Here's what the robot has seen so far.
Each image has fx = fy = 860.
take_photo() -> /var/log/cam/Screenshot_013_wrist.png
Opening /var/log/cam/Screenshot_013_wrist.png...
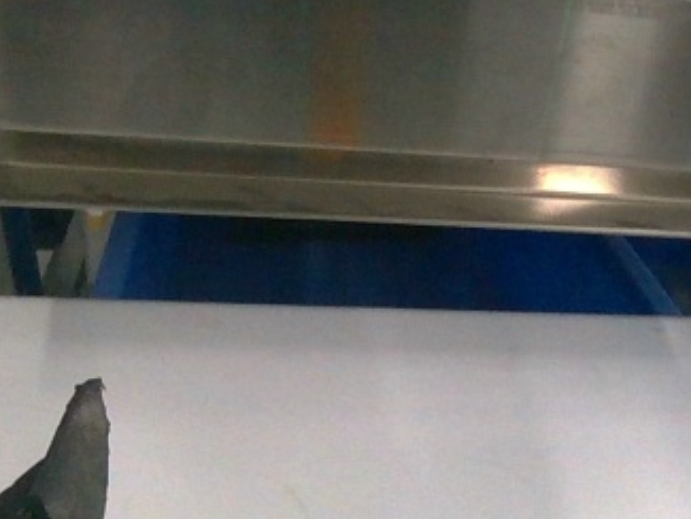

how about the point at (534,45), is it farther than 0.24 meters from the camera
yes
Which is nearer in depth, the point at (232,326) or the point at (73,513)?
point at (73,513)
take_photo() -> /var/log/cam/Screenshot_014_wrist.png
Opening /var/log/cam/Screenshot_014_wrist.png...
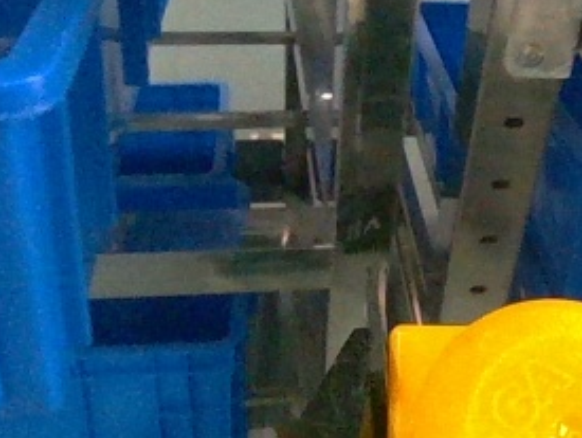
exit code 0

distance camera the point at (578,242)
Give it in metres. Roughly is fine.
0.60
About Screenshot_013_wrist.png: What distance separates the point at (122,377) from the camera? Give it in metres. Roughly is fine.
0.37
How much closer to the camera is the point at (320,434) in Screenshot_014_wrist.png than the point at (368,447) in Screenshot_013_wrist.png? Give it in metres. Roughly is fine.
0.28
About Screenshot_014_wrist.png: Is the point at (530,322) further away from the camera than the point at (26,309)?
no
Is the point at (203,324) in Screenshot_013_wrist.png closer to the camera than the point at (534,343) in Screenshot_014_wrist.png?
no
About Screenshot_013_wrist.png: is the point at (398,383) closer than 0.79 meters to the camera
yes
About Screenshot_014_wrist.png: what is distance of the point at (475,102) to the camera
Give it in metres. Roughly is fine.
0.49
